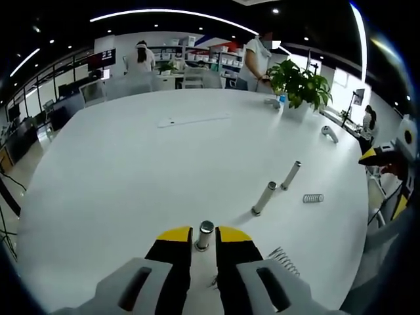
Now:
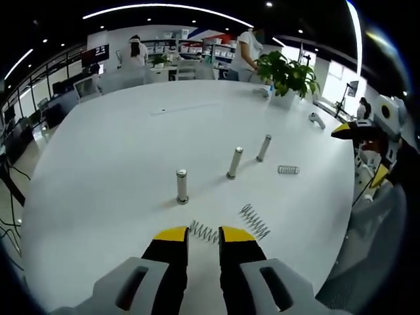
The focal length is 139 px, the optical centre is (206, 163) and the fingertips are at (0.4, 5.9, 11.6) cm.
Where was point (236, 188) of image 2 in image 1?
[260, 222]
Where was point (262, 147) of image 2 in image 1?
[288, 174]
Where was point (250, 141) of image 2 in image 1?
[263, 159]
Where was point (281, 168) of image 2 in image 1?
[306, 197]
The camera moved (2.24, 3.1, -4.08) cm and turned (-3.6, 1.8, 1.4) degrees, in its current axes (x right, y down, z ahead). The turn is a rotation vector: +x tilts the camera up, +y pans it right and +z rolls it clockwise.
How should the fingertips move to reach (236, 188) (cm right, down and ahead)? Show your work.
Match in image 1: (260, 222)
Lens distortion: too large to triangulate
Estimated depth: about 21.6 cm
Right of the camera = (x - centre x) * depth / focal length = (236 - 206) * 21.6 / 139 = 4.7 cm
Down from the camera = (y - centre y) * depth / focal length = (188 - 163) * 21.6 / 139 = 3.9 cm
From the fingertips = (right, down, depth) - fingertips = (4.7, 3.9, 21.6) - (0.4, 5.9, 11.6) = (4.3, -2.0, 10.0) cm
Would closing now pinch that exact spot? no
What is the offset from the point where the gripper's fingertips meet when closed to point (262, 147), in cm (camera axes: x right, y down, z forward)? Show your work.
Match in image 1: (288, 174)
Lens distortion: too large to triangulate
Estimated depth: about 25.6 cm
Right of the camera: about 10.8 cm
Down from the camera: about -3.1 cm
From the fingertips = (right, down, depth) - fingertips = (10.8, -3.1, 25.6) - (0.4, 5.9, 11.6) = (10.4, -9.0, 14.0) cm
Would closing now pinch that exact spot? no
